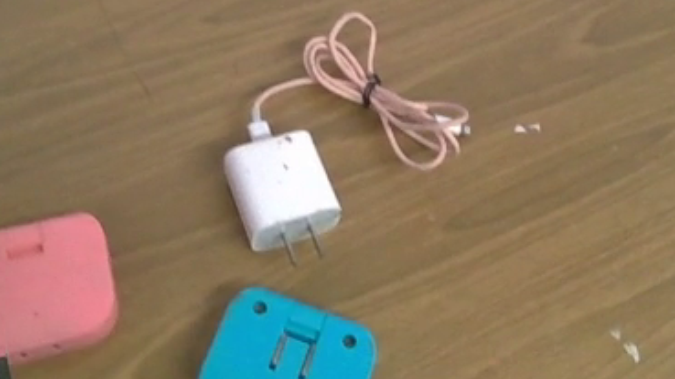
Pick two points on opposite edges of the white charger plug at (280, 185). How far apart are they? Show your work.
Real size ≈ 6.1 cm
Edges: (257, 122), (300, 238)
Apparent size = sqrt((300 - 257)^2 + (238 - 122)^2) = 124 px
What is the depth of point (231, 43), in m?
0.389
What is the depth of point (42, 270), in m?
0.295
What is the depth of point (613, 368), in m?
0.324
